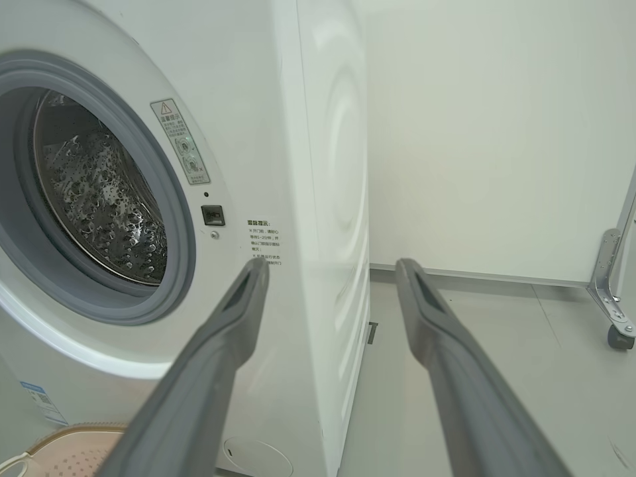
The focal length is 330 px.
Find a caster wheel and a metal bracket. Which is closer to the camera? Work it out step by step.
Caster wheel: pixel (621, 342), depth: about 67.3 cm
Metal bracket: pixel (612, 239), depth: about 74.0 cm
Comparison: 67.3 < 74.0
Answer: caster wheel
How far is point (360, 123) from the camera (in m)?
0.530
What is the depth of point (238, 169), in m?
0.263
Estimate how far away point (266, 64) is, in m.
0.224
